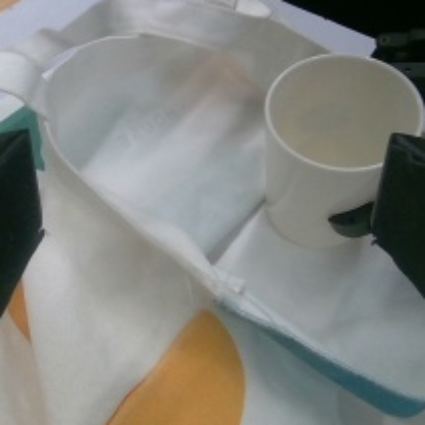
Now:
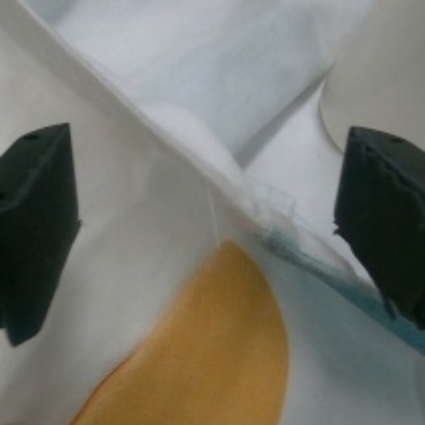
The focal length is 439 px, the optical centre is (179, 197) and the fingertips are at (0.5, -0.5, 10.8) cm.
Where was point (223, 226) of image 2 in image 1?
[200, 300]
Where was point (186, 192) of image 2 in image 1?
[175, 278]
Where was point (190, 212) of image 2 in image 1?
[178, 291]
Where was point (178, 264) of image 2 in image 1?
[172, 324]
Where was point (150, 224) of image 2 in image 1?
[151, 301]
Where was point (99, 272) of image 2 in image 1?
[121, 329]
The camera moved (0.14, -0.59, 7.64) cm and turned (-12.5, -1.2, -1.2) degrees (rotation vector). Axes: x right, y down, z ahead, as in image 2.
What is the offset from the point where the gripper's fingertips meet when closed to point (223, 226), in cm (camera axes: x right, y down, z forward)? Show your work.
Match in image 1: (200, 300)
Lens distortion: small
Corrected for the turn = (200, 300) rotated by (12.5, 1.2, 1.2) degrees = (207, 203)
Shift in y = 203 − 226 = -23 px
Pixels from centre = 203 − 197 = 6 px
Depth = (focal length × move down − pixels from centre × move ahead) / shift = (439 × (-0.59) − 6 × 7.64) / (-23) = (-259.01 − 45.84) / (-23) = -304.85 / (-23) = 13.3 cm
Right of the camera = (x − centre x) × depth / focal length = (223 − 179) × 13.3 / 439 = 1.3 cm
Down from the camera = (y − centre y) × depth / focal length = (226 − 197) × 13.3 / 439 = 0.9 cm
From the fingertips = (right, down, depth) − fingertips = (1.3, 0.9, 13.3) − (0.5, -0.5, 10.8) = (0.8, 1.4, 2.5) cm
Would the fingertips close on that exact spot? no
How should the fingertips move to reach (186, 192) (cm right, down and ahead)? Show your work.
Match in image 1: (175, 278)
Lens distortion: small, but the parallax is too slight for a reliable depth
Estimated depth ≈ 14.6 cm
Right of the camera = (x − centre x) × depth / focal length = (186 − 179) × 14.6 / 439 = 0.2 cm
Down from the camera = (y − centre y) × depth / focal length = (192 − 197) × 14.6 / 439 = -0.2 cm
From the fingertips = (right, down, depth) − fingertips = (0.2, -0.2, 14.6) − (0.5, -0.5, 10.8) = (-0.3, 0.3, 3.8) cm
Would the fingertips close on that exact spot? no
